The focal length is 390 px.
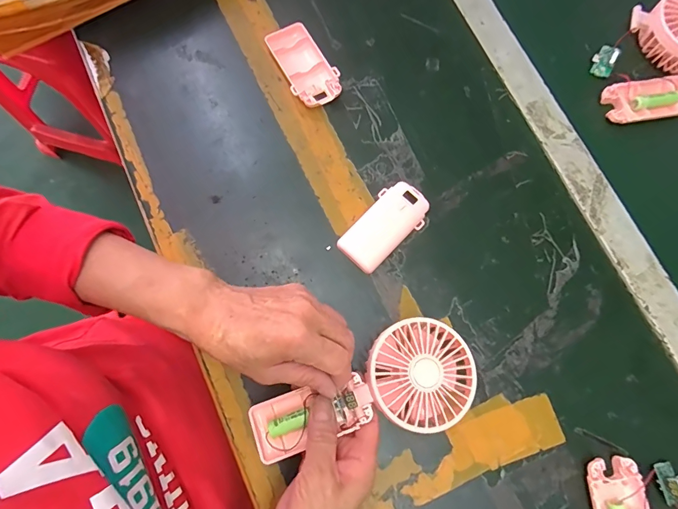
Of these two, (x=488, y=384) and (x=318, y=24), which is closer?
(x=488, y=384)

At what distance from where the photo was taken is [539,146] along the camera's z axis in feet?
1.345

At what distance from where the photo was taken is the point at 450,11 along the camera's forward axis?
0.442 m

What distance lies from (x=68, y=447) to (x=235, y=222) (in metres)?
0.222

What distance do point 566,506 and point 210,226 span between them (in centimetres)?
40.4

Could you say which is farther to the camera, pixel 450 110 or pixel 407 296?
pixel 450 110

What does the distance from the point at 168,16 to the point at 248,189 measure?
22.3cm

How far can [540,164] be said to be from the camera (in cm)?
40.7

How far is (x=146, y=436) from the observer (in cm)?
29.2

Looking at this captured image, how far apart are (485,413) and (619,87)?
0.372 metres

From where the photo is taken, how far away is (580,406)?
0.360 m

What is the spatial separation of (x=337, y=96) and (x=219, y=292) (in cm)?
23.7

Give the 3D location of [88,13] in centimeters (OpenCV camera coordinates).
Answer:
(-25.0, -24.1, 39.3)

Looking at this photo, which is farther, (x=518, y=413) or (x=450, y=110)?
(x=450, y=110)

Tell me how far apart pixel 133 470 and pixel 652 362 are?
44.5cm

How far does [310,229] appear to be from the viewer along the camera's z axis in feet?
1.251

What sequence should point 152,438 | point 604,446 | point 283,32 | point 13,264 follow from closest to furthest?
point 13,264, point 152,438, point 604,446, point 283,32

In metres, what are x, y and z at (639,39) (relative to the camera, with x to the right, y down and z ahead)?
(0.331, -0.237, 0.433)

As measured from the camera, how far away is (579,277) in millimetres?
386

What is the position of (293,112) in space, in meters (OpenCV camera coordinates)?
(-0.047, -0.146, 0.404)

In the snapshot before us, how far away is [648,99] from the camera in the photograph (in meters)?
0.420

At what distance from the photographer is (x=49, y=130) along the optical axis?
960mm

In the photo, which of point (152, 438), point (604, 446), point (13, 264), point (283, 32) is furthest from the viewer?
point (283, 32)
